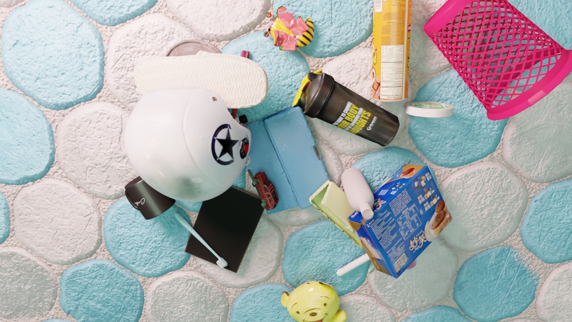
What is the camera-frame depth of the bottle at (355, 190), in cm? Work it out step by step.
Opposite edges: (346, 169), (370, 218)
Real span across the view ≈ 11.6 cm
Span in the image = sqrt((370 - 346)^2 + (218 - 169)^2) = 55 px
Focal length ≈ 410 px
Distance from the camera = focal length * real span / span in the image = 410 * 11.6 / 55 = 86.5 cm
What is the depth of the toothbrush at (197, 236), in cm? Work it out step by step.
Opposite edges: (174, 214), (226, 267)
Real span across the view ≈ 17.7 cm
Span in the image = sqrt((226 - 174)^2 + (267 - 214)^2) = 74 px
Distance from the camera = focal length * real span / span in the image = 410 * 17.7 / 74 = 98.1 cm
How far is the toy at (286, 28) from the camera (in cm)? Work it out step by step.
Opposite edges: (274, 20), (311, 40)
Real span across the view ≈ 8.7 cm
Span in the image = sqrt((311 - 274)^2 + (40 - 20)^2) = 42 px
Distance from the camera = focal length * real span / span in the image = 410 * 8.7 / 42 = 84.9 cm
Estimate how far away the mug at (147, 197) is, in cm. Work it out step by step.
Opposite edges: (131, 180), (163, 212)
Real span across the view ≈ 10.3 cm
Span in the image = sqrt((163 - 131)^2 + (212 - 180)^2) = 45 px
Distance from the camera = focal length * real span / span in the image = 410 * 10.3 / 45 = 93.8 cm
